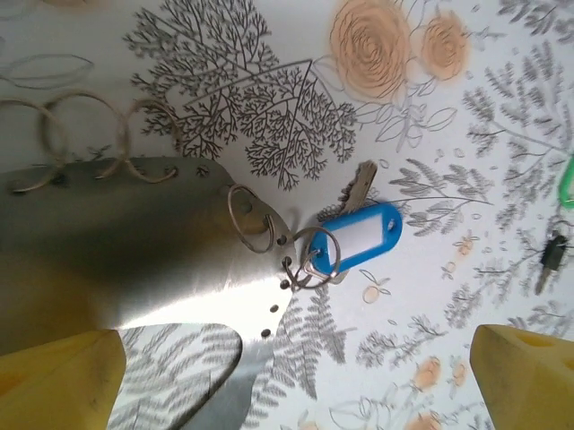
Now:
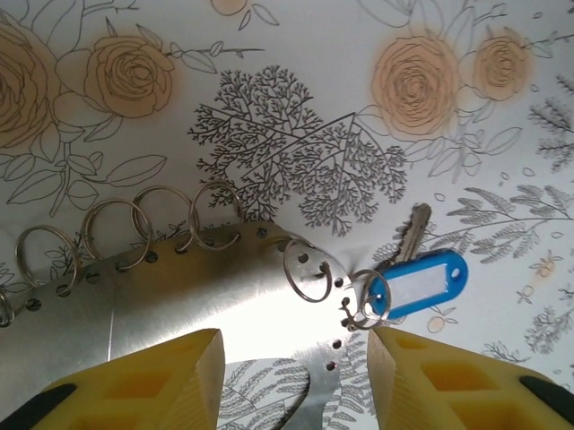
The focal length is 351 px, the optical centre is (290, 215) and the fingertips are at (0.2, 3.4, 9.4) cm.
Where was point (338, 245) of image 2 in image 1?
[283, 199]
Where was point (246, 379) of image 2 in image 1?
[168, 346]
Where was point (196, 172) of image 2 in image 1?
[130, 89]
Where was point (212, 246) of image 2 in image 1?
[144, 176]
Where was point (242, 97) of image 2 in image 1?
[193, 12]
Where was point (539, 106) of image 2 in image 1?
[471, 92]
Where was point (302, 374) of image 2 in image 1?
[233, 342]
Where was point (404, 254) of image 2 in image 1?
[347, 208]
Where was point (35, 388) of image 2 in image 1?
out of view
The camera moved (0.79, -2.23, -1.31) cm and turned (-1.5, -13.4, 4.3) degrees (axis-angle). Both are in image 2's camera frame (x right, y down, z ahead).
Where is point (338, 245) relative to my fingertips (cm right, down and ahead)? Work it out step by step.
Match in image 1: (283, 199)
Lens distortion: small
With the camera's turn undone = (283, 199) rotated by (1.5, 13.4, -4.3) degrees = (365, 187)
Shift in y = 187 − 245 = -58 px
Pixels from centre = 187 − 215 = -28 px
Depth = (focal length × move down − pixels from centre × move ahead) / shift = (351 × (-2.23) − (-28) × (-1.31)) / (-58) = (-782.73 − 36.68) / (-58) = -819.41 / (-58) = 14.1 cm
Right of the camera = (x − centre x) × depth / focal length = (338 − 290) × 14.1 / 351 = 1.9 cm
Down from the camera = (y − centre y) × depth / focal length = (245 − 215) × 14.1 / 351 = 1.2 cm
From the fingertips = (right, down, depth) − fingertips = (1.9, 1.2, 14.1) − (0.2, 3.4, 9.4) = (1.7, -2.2, 4.7) cm
Would the fingertips close on that exact spot? no
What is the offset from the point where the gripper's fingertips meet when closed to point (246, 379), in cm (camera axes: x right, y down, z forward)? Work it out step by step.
Match in image 1: (168, 346)
Lens distortion: small
With the camera's turn undone = (168, 346) rotated by (1.5, 13.4, -4.3) degrees = (264, 335)
Shift in y = 335 − 379 = -44 px
Pixels from centre = 335 − 215 = 120 px
Depth = (focal length × move down − pixels from centre × move ahead) / shift = (351 × (-2.23) − 120 × (-1.31)) / (-44) = (-782.73 − (-157.2)) / (-44) = -625.53 / (-44) = 14.2 cm
Right of the camera = (x − centre x) × depth / focal length = (246 − 290) × 14.2 / 351 = -1.8 cm
Down from the camera = (y − centre y) × depth / focal length = (379 − 215) × 14.2 / 351 = 6.6 cm
From the fingertips = (right, down, depth) − fingertips = (-1.8, 6.6, 14.2) − (0.2, 3.4, 9.4) = (-2.0, 3.2, 4.8) cm
Would the fingertips close on that exact spot? no
